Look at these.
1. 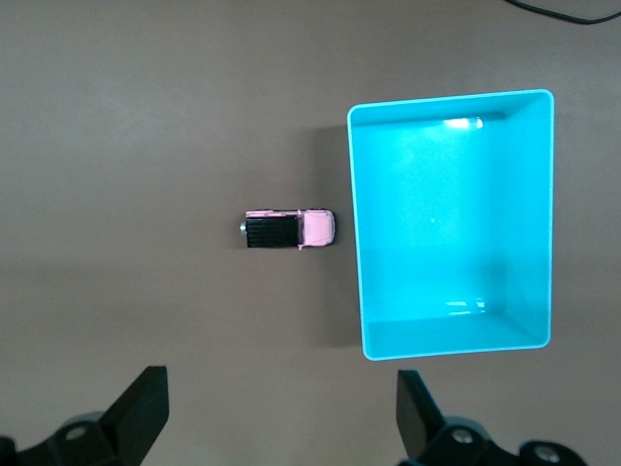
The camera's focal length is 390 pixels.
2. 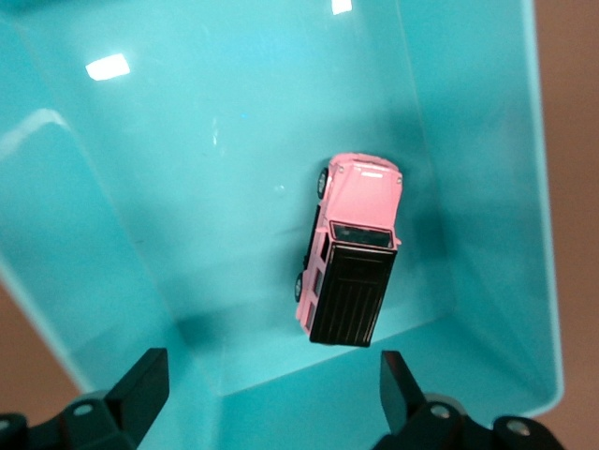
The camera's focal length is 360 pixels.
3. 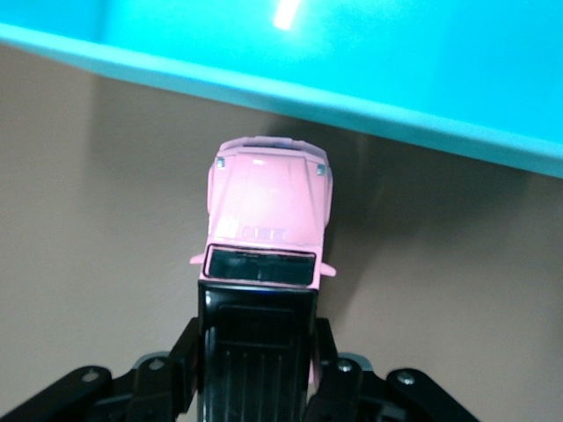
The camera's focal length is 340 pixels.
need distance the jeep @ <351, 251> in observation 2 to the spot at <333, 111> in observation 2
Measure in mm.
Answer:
94 millimeters
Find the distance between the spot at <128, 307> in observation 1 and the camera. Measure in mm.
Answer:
604 millimeters
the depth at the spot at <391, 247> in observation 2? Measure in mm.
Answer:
227 millimeters
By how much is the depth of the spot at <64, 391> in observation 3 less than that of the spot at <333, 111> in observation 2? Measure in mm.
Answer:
138 millimeters
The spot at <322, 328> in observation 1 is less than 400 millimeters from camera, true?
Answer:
No
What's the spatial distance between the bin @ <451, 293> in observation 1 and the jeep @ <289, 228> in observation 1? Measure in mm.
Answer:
265 millimeters
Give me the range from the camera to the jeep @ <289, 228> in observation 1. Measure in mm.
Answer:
541 millimeters
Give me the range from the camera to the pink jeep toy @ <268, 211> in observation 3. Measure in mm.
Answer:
141 millimeters
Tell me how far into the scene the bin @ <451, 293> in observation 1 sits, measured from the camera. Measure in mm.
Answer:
589 millimeters
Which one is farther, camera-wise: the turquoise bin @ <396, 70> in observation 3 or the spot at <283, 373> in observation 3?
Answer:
The turquoise bin @ <396, 70> in observation 3
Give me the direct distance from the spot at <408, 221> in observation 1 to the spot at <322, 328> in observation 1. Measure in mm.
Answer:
208 millimeters
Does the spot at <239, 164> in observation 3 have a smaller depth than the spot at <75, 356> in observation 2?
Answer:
Yes
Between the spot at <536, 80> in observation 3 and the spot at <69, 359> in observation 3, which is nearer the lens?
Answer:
The spot at <536, 80> in observation 3
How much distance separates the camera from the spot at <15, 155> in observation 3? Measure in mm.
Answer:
201 millimeters
